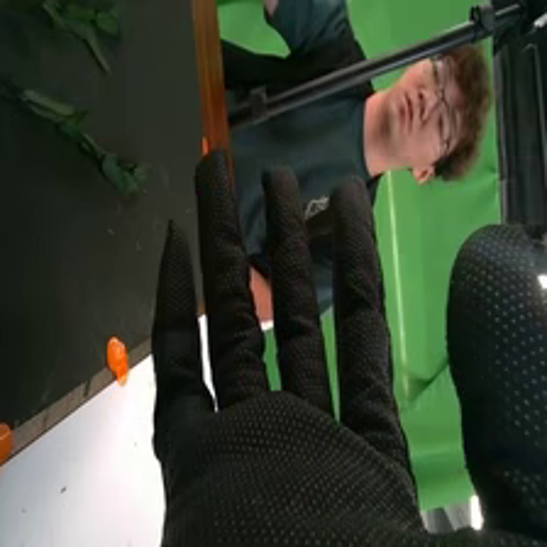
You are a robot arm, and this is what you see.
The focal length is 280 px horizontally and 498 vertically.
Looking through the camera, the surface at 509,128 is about 249.4 centimetres away.
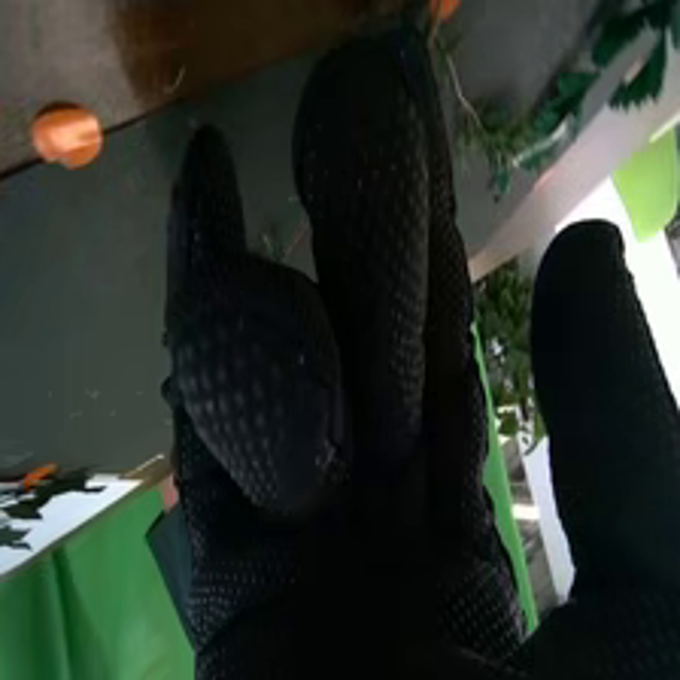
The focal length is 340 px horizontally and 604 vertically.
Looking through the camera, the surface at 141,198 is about 10.3 centimetres away.
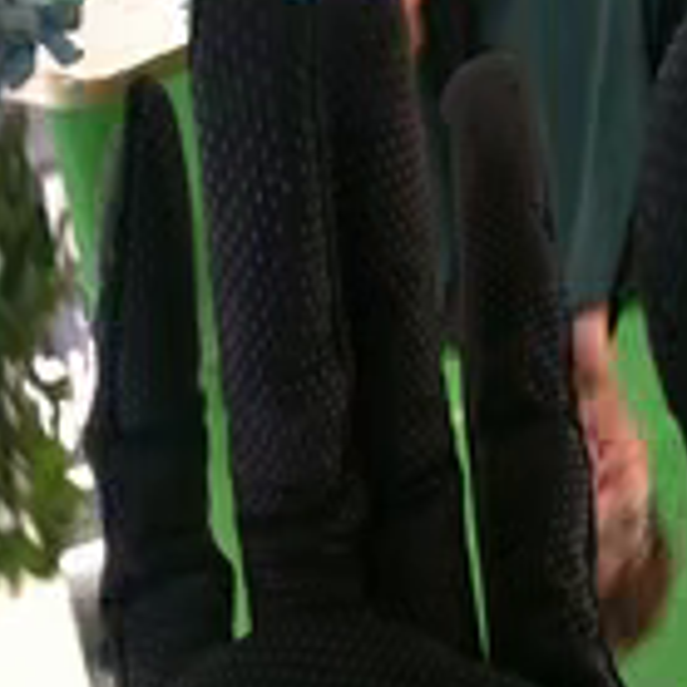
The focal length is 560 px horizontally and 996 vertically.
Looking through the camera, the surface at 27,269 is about 238.3 centimetres away.
